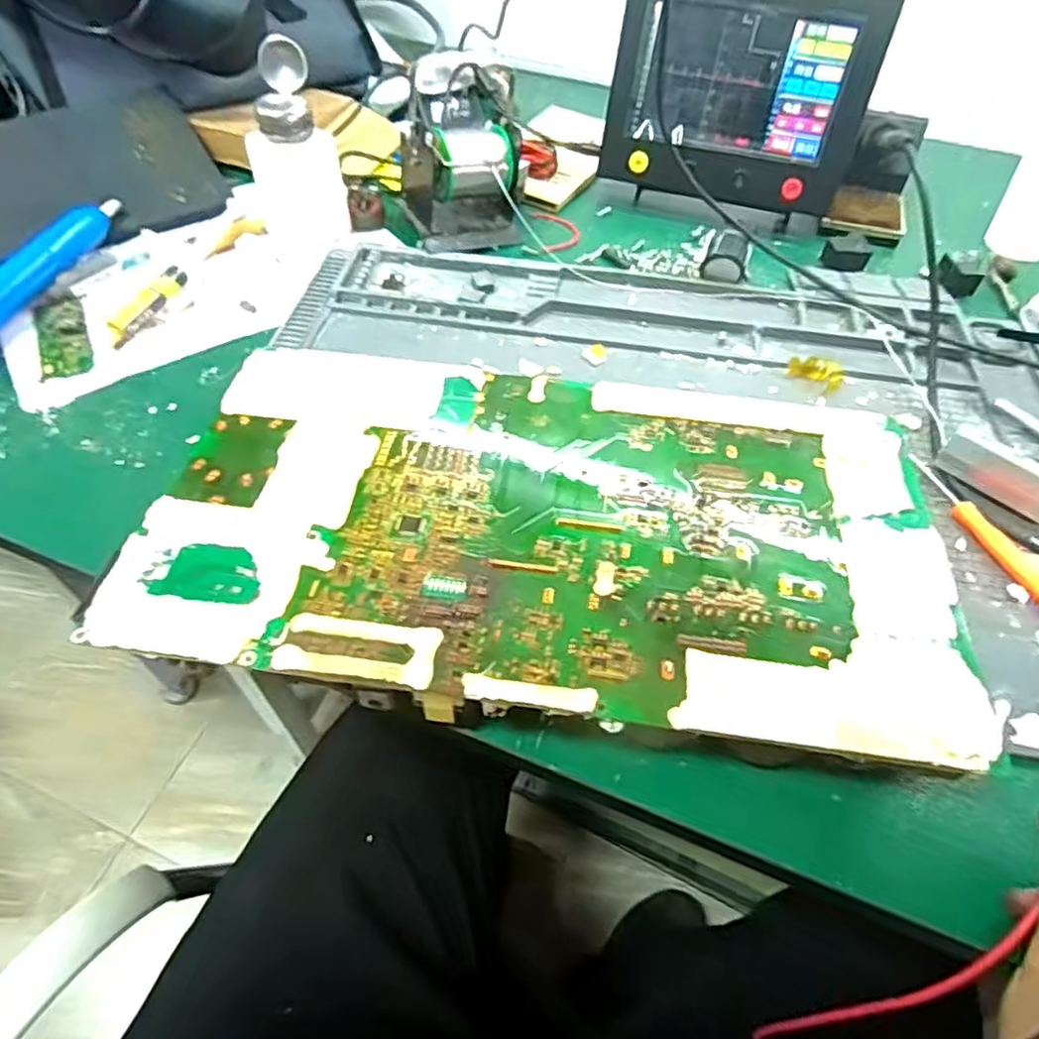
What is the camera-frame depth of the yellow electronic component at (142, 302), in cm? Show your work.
Edge pixels: (111, 339), (186, 272)
Real size across the line of sight ≈ 7.3 cm
Apparent size = sqrt((186 - 111)^2 + (339 - 272)^2) = 101 px
Focal length ≈ 650 px
Depth = focal length * real size / apparent size = 650 * 7.3 / 101 = 47.0 cm
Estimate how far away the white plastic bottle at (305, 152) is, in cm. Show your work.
Edge pixels: (270, 34), (323, 246)
Real size across the line of sight ≈ 17.0 cm
Apparent size = sqrt((323 - 270)^2 + (246 - 34)^2) = 219 px
Depth = focal length * real size / apparent size = 650 * 17.0 / 219 = 50.5 cm
